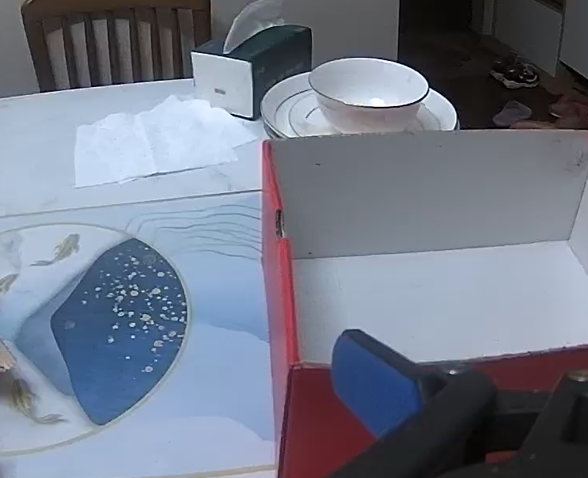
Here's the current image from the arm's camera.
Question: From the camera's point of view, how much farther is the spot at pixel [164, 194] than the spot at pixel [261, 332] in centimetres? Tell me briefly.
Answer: The gap is 13.2 cm.

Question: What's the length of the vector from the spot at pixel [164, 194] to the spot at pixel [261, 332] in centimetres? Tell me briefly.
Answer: ~19.6 cm

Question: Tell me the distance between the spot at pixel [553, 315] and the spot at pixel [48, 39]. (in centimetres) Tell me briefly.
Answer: I get 124.5 cm.

